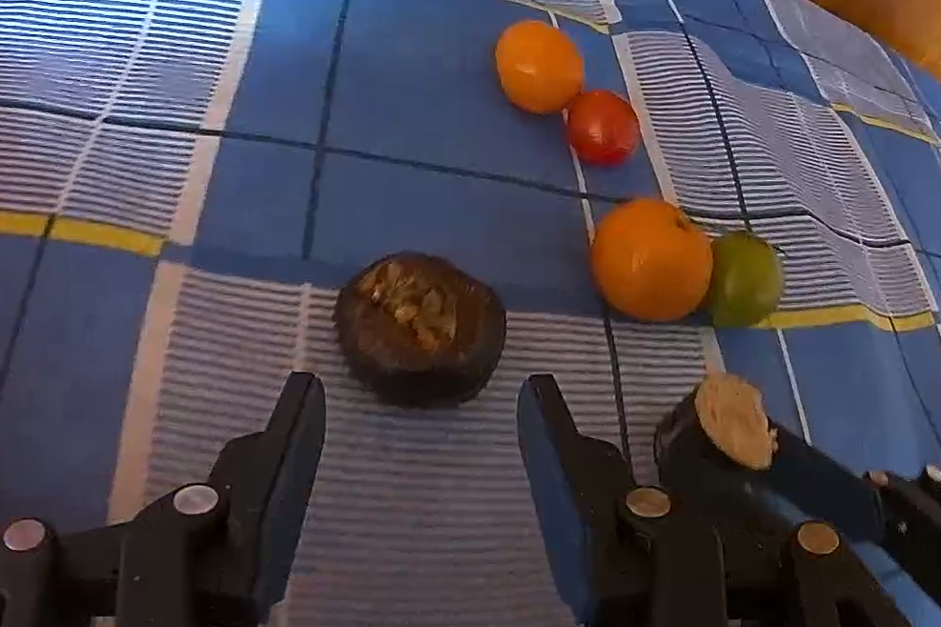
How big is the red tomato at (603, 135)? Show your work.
Actual span ≈ 2.8 cm
Endpoints: (597, 89), (608, 164)
Apparent span = √((608 - 597)² + (164 - 89)²) = 76 px
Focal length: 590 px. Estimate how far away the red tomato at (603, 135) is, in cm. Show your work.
Depth = focal length × actual span / apparent span = 590 × 2.8 / 76 = 21.7 cm
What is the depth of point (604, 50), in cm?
26.1
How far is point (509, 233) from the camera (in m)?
0.188
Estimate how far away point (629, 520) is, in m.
0.072
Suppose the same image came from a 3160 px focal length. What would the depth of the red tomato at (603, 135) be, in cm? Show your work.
Depth = focal length × actual span / apparent span = 3160 × 2.8 / 76 = 116.4 cm
